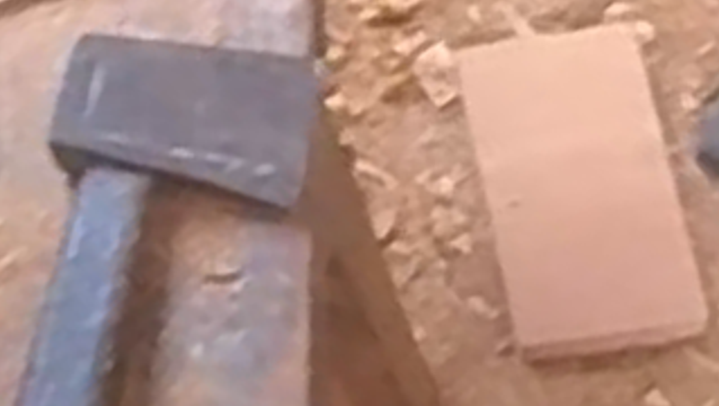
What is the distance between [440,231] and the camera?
138.1cm

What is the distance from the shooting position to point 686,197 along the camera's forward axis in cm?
138.4

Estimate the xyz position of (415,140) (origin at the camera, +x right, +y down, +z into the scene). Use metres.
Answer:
(0.046, -0.051, 1.409)

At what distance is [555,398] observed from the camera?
132.9cm

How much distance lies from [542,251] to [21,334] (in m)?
0.689

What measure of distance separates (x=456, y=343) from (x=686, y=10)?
1.163 feet

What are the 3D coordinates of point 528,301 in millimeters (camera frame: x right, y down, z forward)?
(134, 77, 1360)

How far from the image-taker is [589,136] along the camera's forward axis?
4.587ft

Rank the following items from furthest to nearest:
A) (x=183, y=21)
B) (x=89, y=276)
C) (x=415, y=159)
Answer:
1. (x=415, y=159)
2. (x=183, y=21)
3. (x=89, y=276)

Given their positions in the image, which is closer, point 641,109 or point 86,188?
point 86,188

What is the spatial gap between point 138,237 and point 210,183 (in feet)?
0.128

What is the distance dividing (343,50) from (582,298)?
288 millimetres

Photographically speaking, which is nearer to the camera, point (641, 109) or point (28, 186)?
point (28, 186)

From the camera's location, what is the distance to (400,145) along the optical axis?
1.410m

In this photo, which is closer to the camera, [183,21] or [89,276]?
[89,276]

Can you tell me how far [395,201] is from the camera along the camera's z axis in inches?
54.76

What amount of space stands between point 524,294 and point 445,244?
0.074 meters

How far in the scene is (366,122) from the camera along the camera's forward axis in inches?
55.87

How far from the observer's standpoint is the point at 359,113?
1420 millimetres

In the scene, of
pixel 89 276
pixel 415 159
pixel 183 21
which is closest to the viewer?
pixel 89 276

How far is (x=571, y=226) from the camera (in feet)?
4.513

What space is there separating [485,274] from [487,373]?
82 millimetres

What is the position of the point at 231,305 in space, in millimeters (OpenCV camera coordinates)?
(-55, 44, 738)
